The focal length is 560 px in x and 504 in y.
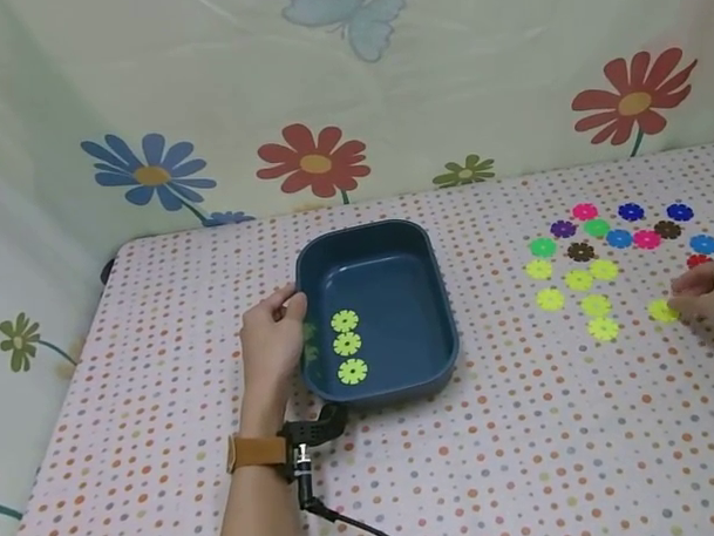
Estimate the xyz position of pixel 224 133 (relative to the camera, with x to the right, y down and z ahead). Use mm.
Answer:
(-164, -189, 707)

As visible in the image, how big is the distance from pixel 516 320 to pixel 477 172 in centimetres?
26.4

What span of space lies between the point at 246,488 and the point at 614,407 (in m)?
0.355

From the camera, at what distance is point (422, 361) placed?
24.91 inches

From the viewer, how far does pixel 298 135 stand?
2.336 ft

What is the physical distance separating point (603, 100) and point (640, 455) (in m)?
0.458

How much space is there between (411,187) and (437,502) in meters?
0.460

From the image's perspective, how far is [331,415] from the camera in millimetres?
570

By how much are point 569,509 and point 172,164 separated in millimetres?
626

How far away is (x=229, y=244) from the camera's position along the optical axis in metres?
0.848

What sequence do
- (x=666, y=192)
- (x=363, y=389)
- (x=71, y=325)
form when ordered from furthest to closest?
(x=71, y=325)
(x=666, y=192)
(x=363, y=389)

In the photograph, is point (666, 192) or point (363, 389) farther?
point (666, 192)

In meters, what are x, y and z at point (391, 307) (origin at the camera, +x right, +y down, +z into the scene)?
(0.044, 0.053, 0.691)

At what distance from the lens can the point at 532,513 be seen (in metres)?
0.517

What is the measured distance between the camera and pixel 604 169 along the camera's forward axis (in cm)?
75.4

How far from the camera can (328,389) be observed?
62.8 cm

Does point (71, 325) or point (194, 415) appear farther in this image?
point (71, 325)

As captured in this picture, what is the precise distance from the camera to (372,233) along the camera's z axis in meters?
0.735

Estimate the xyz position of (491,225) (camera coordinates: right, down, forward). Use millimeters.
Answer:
(183, -64, 740)

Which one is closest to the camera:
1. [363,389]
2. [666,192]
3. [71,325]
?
[363,389]

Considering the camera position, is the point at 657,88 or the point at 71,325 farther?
the point at 71,325

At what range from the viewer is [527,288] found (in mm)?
664

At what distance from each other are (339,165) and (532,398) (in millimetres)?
416
